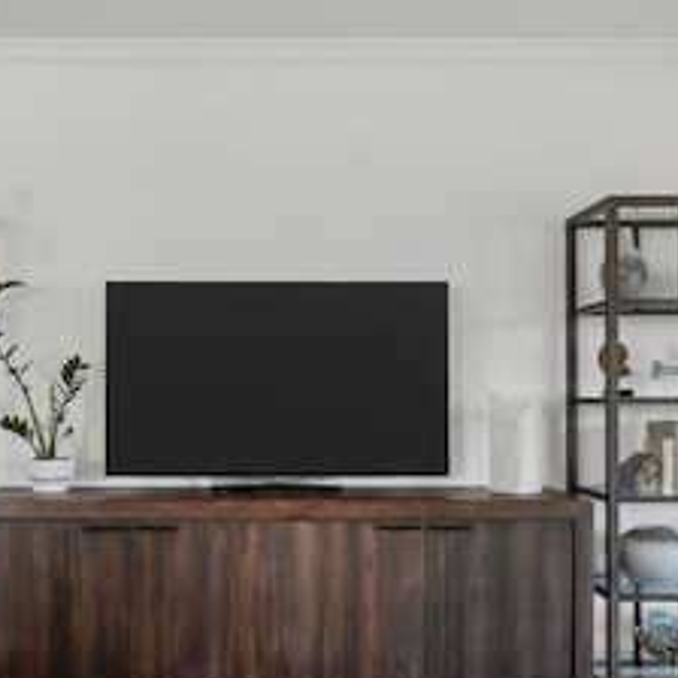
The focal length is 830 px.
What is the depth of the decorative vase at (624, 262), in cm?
328.8
